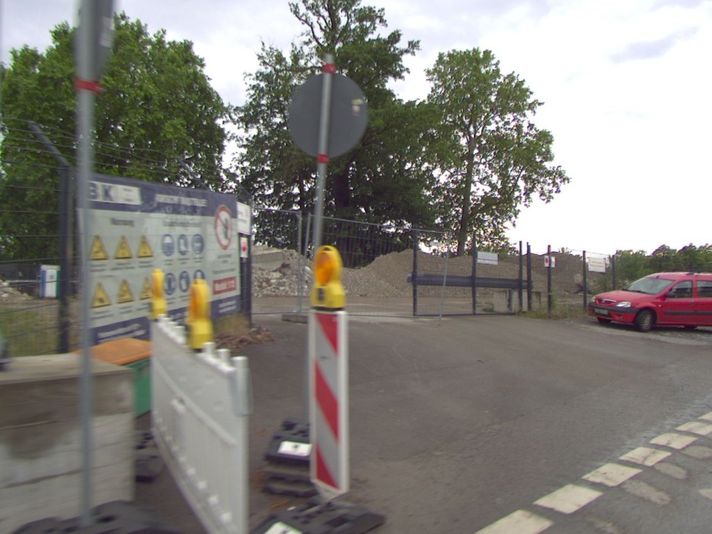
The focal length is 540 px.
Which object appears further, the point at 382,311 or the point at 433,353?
the point at 382,311

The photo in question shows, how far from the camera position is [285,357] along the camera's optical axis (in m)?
7.39

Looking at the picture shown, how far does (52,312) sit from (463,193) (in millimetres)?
47311

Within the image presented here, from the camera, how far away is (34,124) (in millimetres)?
5065

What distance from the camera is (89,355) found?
443 centimetres

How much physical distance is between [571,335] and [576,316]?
4183 millimetres

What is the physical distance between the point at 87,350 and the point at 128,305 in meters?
1.28

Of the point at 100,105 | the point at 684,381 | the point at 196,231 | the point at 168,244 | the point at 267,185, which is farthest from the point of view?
the point at 267,185

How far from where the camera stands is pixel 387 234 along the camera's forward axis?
5251cm

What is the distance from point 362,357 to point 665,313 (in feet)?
35.7

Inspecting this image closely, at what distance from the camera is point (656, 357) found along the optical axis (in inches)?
410

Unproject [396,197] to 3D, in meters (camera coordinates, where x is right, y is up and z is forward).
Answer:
(2.99, 4.98, 41.05)

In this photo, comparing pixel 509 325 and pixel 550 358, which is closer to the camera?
pixel 550 358

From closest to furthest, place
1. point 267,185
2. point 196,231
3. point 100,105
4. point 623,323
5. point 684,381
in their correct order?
point 100,105 < point 196,231 < point 684,381 < point 623,323 < point 267,185

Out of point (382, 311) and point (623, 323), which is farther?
point (623, 323)

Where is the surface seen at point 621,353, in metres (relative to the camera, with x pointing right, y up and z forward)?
(5.04, -1.59, 10.71)

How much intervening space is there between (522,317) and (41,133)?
41.8 feet

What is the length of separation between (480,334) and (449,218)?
37299 millimetres

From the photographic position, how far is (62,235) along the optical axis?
4.84 metres

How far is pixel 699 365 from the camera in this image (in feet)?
32.1

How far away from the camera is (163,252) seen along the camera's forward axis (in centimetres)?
636

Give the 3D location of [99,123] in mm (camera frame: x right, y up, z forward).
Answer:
(-1182, 635, 2444)

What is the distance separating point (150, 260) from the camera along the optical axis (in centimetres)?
604
